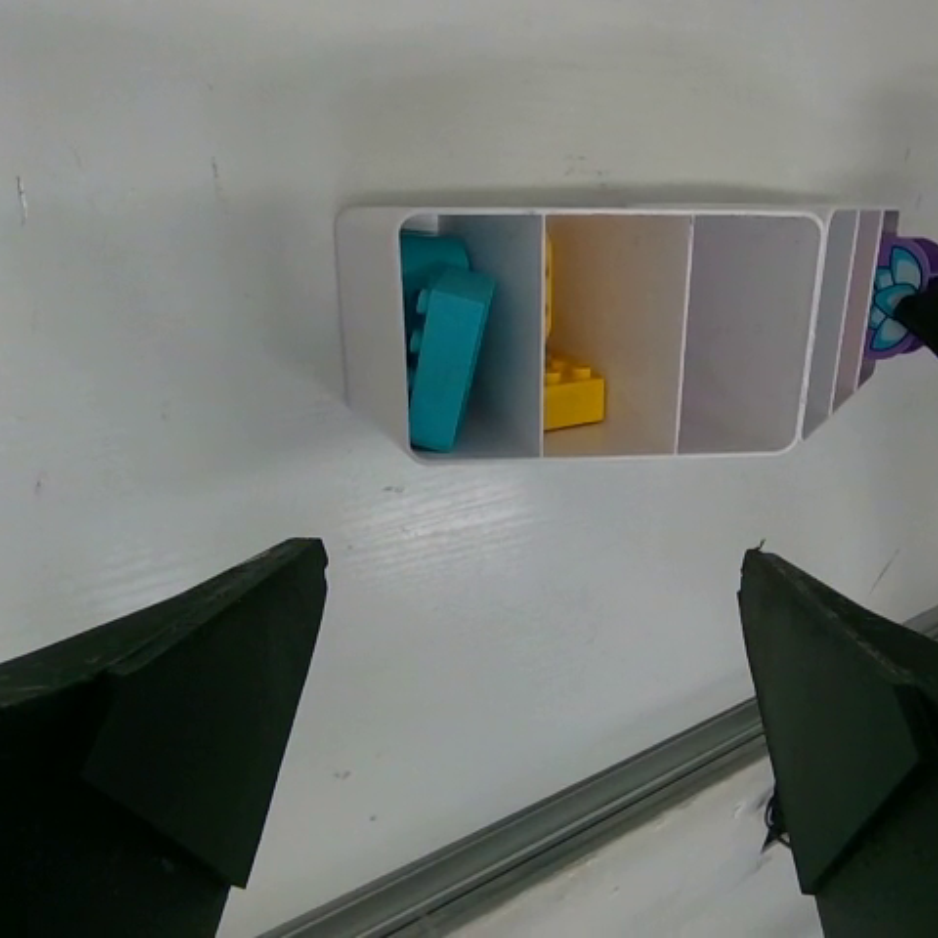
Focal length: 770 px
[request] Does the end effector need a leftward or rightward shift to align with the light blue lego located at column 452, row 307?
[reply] Left
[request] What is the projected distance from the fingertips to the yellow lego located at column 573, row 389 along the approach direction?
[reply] 15.7 cm
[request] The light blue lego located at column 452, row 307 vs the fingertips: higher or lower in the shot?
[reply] Higher
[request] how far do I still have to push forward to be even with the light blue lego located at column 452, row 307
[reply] 13.8 cm
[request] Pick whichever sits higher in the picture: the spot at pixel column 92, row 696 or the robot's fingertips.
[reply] The robot's fingertips
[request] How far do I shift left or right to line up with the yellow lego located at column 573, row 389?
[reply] 1.1 cm to the right
